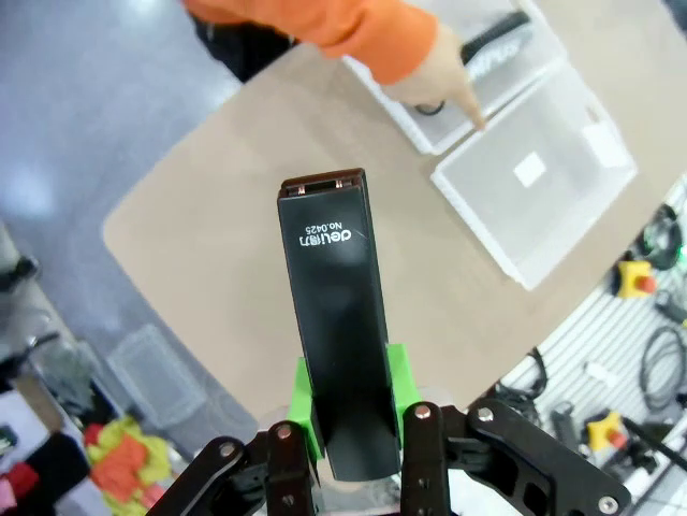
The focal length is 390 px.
How wide does the hand have to open to take the black stapler? Measure in inches.
Answer: Around 1.0 in.
